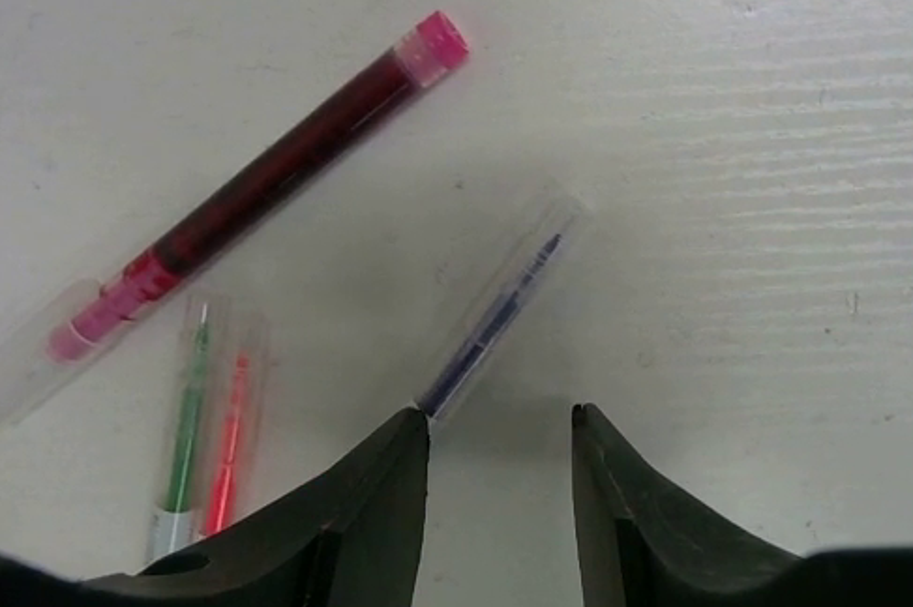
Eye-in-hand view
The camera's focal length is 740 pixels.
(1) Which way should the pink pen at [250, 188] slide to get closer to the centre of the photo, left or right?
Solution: Right
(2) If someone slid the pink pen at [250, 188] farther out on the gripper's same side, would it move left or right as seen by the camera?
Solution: Left
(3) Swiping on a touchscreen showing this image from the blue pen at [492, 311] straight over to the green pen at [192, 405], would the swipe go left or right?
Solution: Left
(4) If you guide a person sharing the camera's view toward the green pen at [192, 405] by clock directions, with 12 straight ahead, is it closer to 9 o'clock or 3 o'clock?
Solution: 9 o'clock
